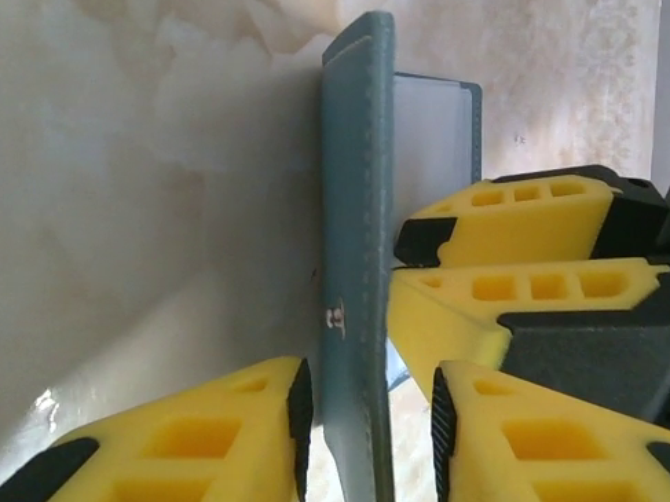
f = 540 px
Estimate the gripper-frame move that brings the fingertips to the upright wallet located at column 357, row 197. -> Left: 0.3 cm, up: 2.6 cm, forward: 2.1 cm.
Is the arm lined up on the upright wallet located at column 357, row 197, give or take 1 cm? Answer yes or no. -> No.
